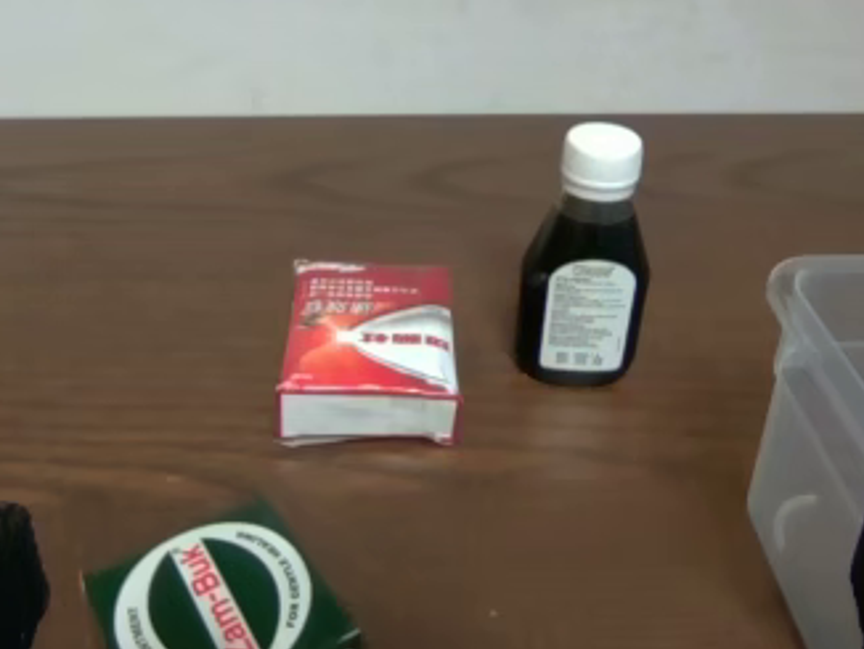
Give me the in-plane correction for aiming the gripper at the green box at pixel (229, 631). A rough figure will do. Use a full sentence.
Aligning the claw with the green box at pixel (229, 631) in the gripper frame takes 5cm left and 13cm down.
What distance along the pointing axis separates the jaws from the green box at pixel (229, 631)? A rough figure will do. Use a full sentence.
Moving straight along its axis, the tool tip reaches the level of the green box at pixel (229, 631) after 10cm.
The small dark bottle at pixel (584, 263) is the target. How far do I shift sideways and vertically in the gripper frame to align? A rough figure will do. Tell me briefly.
Move the gripper 6cm right and 9cm down.
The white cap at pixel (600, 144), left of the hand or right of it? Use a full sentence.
The white cap at pixel (600, 144) is positioned to the gripper's right.
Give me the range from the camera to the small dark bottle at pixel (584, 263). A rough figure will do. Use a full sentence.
The estimated depth of the small dark bottle at pixel (584, 263) from the camera is 34cm.
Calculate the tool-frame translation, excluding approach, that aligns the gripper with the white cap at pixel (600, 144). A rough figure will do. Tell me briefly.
Go 7cm right and 4cm down.
